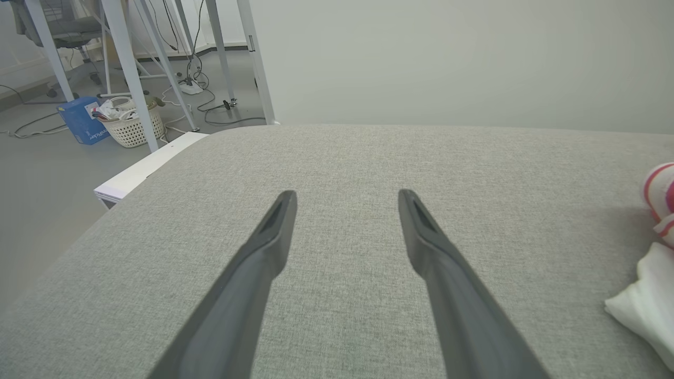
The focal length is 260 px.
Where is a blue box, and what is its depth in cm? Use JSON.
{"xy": [81, 121], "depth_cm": 119.7}
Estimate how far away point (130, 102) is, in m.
1.280
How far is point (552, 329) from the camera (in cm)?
14.9
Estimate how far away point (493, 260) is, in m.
0.187
